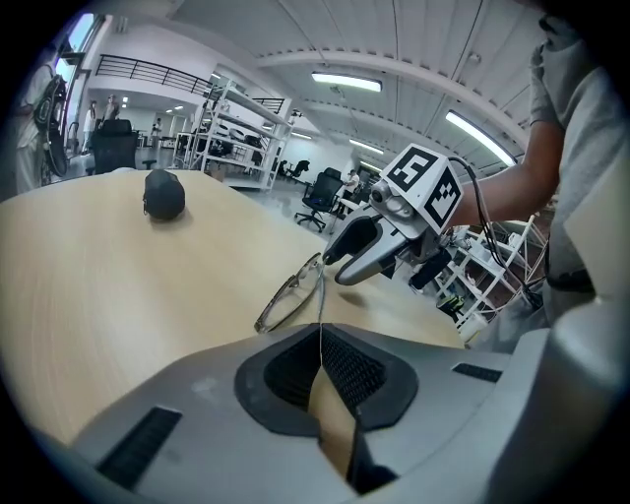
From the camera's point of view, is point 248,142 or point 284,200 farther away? Point 284,200
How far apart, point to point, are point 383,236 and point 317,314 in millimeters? 123 mm
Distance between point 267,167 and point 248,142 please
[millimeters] 1056 mm
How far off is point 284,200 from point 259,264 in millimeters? 3742 mm
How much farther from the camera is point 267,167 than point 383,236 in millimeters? 3383 mm
